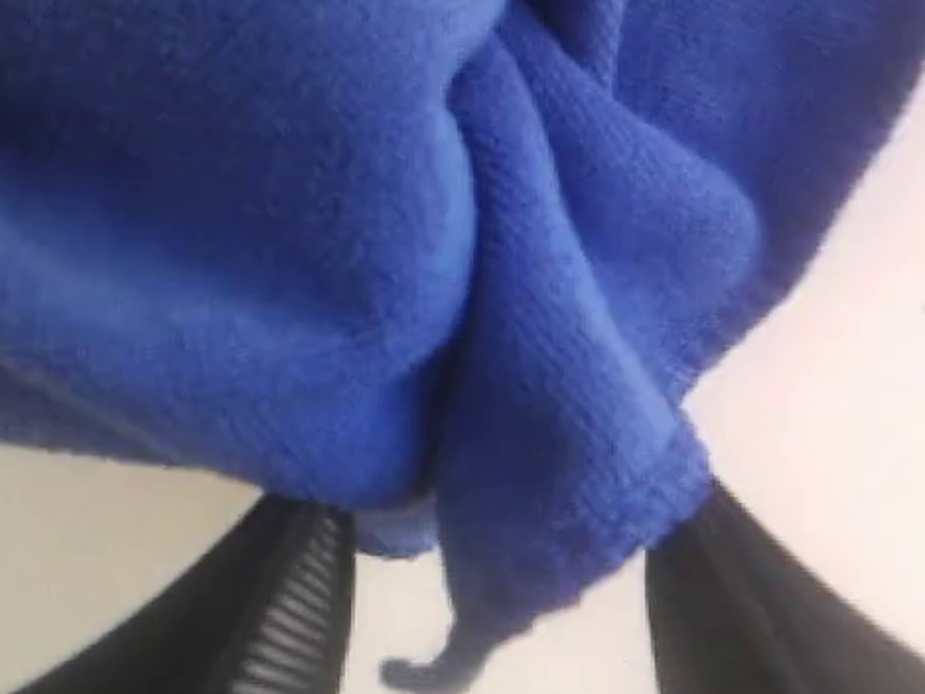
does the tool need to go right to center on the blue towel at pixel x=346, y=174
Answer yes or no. No.
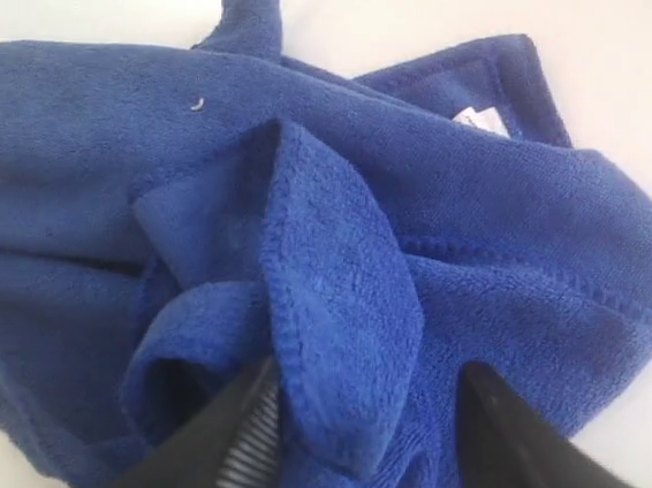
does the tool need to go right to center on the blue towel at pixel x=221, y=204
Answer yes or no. No.
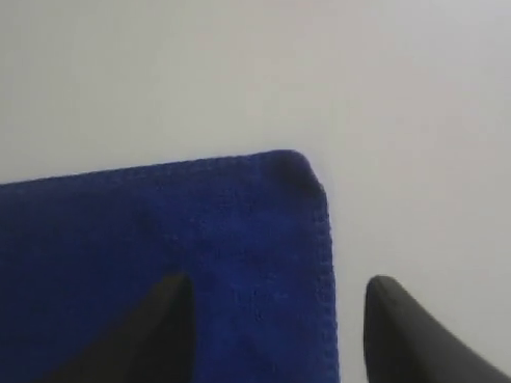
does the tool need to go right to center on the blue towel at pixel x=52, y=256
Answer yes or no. No.
